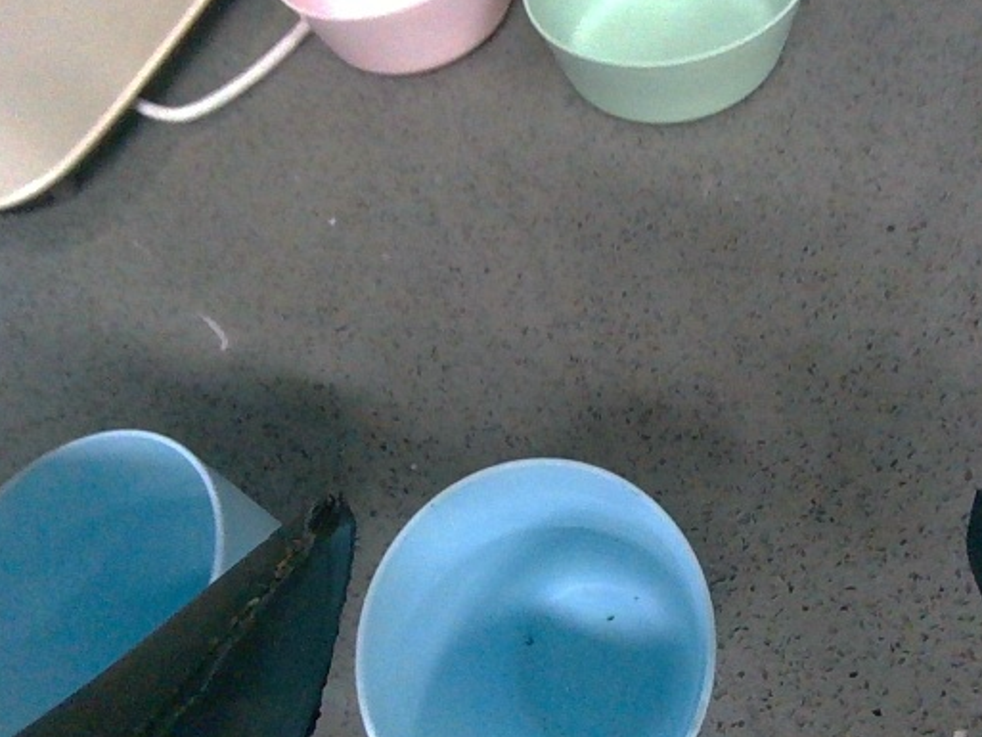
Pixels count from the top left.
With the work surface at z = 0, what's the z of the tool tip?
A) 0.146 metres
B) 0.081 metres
A

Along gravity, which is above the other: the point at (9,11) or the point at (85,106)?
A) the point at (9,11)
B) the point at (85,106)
A

